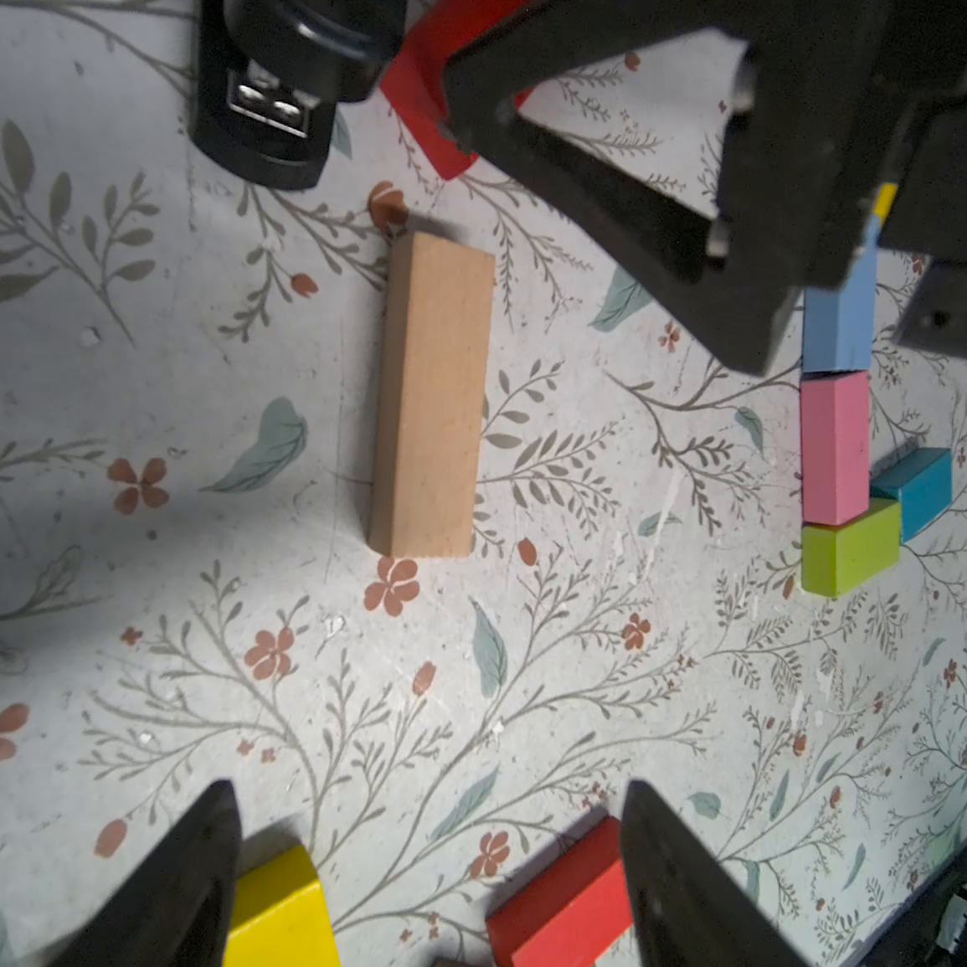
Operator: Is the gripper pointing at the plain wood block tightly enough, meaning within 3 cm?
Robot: No.
